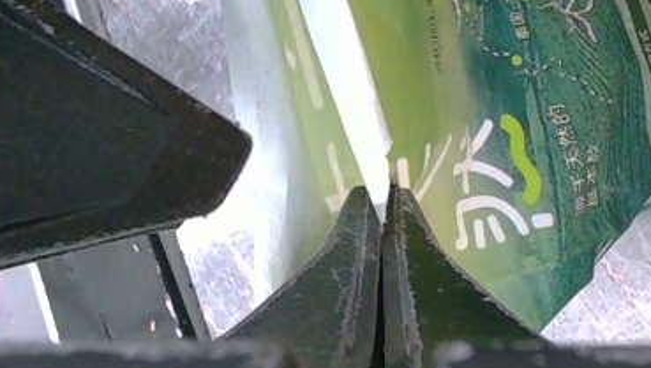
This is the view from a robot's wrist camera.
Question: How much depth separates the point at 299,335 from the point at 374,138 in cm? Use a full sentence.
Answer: The additional distance from the camera to the point at 374,138, beyond the point at 299,335, is 6.0 cm.

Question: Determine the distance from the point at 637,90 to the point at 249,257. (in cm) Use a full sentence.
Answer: The actual distance between the point at 637,90 and the point at 249,257 is close to 27.9 cm.

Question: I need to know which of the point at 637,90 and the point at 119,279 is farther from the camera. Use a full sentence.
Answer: Between the point at 637,90 and the point at 119,279, the object deeper in the scene is the point at 119,279.

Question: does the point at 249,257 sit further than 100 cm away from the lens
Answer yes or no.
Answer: no

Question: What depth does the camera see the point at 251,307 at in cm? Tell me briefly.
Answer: The depth at the point at 251,307 is 44.7 cm.

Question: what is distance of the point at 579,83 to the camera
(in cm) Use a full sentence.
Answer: The point at 579,83 appears at a camera distance of 18.9 cm.

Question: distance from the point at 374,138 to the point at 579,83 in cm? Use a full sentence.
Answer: The actual distance between the point at 374,138 and the point at 579,83 is close to 7.6 cm.

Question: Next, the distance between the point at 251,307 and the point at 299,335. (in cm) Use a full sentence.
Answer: The real-world distance between the point at 251,307 and the point at 299,335 is approximately 37.2 cm.

